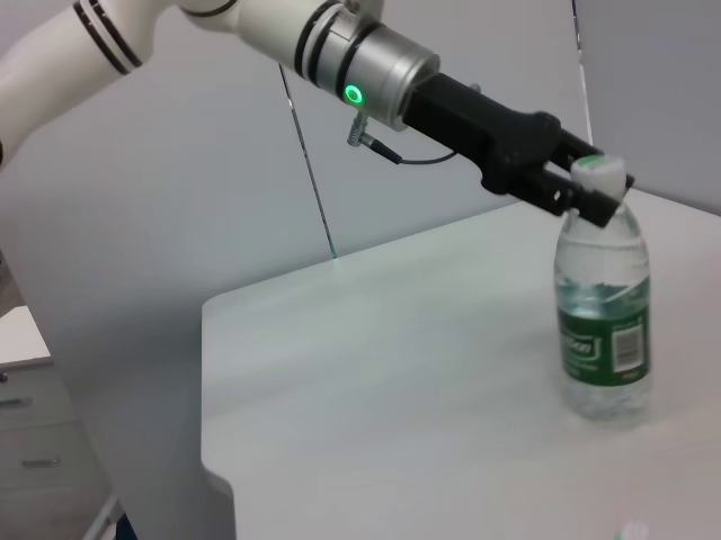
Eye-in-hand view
Operator: How far away from the viewer does the spot at (287, 138) sit?
(1) 0.092 m (2) 0.420 m (3) 0.896 m (4) 0.197 m
Robot: (3) 0.896 m
Operator: From this vantage point, how far off is the spot at (82, 84)?
(1) 0.474 m (2) 0.885 m
Robot: (1) 0.474 m
Operator: How far apart are the spot at (106, 521) and the spot at (588, 113) in real space, point to point?
(1) 0.644 m (2) 1.347 m
Robot: (2) 1.347 m
Operator: distance camera the spot at (7, 447)
(1) 1.590 m (2) 3.979 m (3) 6.294 m (4) 2.515 m
Robot: (1) 1.590 m
